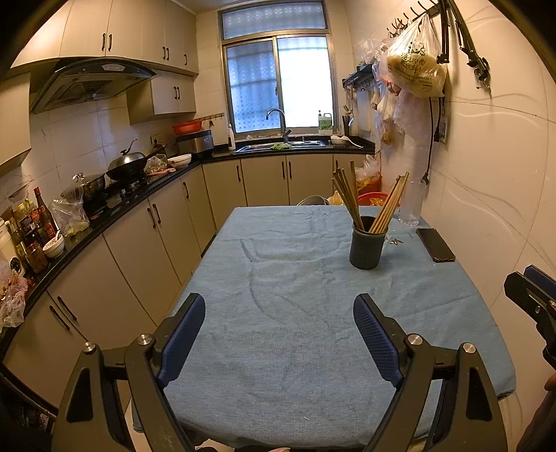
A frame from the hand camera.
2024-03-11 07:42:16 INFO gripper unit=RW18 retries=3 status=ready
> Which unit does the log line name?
RW18
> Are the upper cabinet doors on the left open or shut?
Shut
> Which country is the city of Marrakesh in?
Marrakesh is in Morocco.
> Which is closest to the camera between the blue tablecloth at pixel (299, 313) and pixel (190, 176)?
blue tablecloth at pixel (299, 313)
> Checking: how far is pixel (188, 200) from my camera right now? (Unit: m) Leave out the unit.
1.487
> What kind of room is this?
A kitchen
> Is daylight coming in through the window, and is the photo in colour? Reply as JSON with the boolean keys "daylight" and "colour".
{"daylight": true, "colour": true}
> From the camera's point of view, which is nearer: pixel (159, 185) or pixel (177, 383)?
pixel (177, 383)
> Depth check: which is nearer the camera, pixel (162, 175) or the dark round utensil holder at pixel (367, 248)?
dark round utensil holder at pixel (367, 248)
